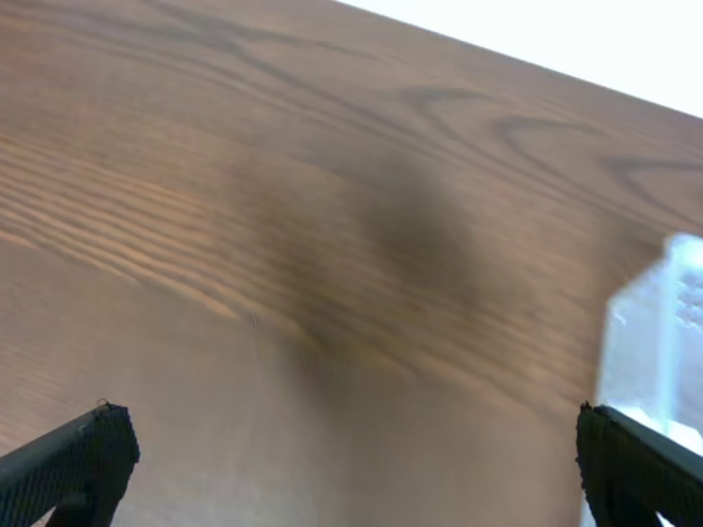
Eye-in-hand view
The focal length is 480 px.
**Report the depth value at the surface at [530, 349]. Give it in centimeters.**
Roughly 35.5 cm.

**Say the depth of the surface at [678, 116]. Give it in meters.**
The camera is 0.478 m from the surface at [678, 116].

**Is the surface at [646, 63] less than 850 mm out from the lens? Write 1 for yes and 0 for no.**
1

